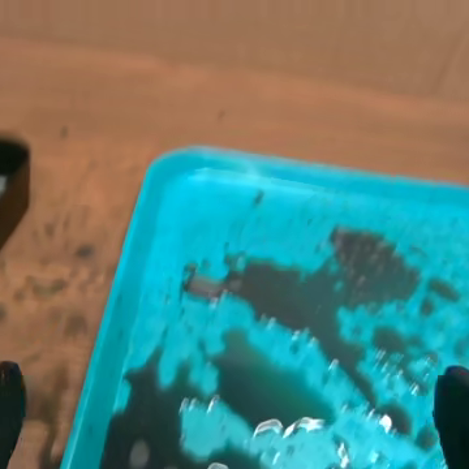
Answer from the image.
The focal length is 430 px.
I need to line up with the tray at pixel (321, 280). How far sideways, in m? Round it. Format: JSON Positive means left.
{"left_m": -0.06}
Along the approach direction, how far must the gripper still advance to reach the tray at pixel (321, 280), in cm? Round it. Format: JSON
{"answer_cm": 17}
